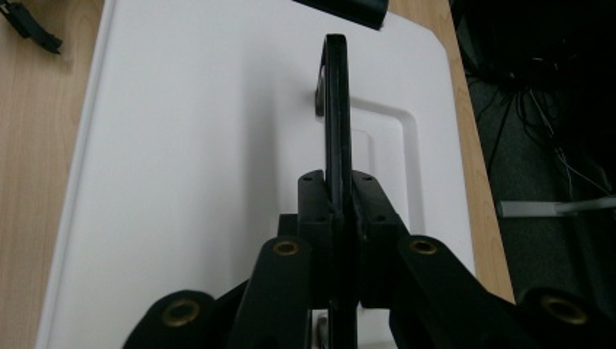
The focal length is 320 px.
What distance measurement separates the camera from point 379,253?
0.247ft

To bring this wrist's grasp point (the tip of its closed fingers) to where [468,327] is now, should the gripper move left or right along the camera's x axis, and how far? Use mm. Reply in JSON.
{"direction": "right", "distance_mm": 16}

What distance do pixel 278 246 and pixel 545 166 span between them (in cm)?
182.5

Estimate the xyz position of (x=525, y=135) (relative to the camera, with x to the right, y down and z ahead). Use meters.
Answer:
(1.033, -0.181, 1.487)

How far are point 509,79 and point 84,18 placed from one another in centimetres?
158.4

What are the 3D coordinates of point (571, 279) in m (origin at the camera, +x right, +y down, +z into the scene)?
(1.161, 0.465, 1.377)

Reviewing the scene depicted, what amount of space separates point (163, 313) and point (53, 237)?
260 millimetres

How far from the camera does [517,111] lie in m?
1.51

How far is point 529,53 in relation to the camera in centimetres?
127.4

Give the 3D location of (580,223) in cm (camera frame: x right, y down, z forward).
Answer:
(129.8, 23.3, 149.0)

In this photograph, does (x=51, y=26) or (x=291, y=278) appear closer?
(x=291, y=278)

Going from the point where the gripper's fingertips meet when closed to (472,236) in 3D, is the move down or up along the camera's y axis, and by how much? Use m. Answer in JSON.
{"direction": "down", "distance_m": 0.073}

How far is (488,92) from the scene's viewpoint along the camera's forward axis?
146.2 cm

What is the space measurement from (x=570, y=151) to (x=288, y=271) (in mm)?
1974

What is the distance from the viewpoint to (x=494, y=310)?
0.173 feet

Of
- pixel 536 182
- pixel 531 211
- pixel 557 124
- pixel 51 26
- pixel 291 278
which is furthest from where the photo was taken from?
pixel 557 124

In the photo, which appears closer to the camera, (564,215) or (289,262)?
(289,262)

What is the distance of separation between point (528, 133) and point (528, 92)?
0.22 meters

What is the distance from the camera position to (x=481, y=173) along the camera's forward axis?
437 millimetres

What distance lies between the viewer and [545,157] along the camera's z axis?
1.51 meters

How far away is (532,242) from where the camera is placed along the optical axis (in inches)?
52.81

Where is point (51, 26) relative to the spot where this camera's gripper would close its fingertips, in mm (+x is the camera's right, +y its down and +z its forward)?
(-238, -138, 168)

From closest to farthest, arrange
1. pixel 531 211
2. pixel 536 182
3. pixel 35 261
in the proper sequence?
pixel 35 261
pixel 531 211
pixel 536 182

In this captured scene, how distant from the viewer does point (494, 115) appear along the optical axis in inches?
56.69

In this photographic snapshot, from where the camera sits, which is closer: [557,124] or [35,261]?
[35,261]

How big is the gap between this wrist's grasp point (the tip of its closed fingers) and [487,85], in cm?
164.7

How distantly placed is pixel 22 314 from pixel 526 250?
158.0 centimetres
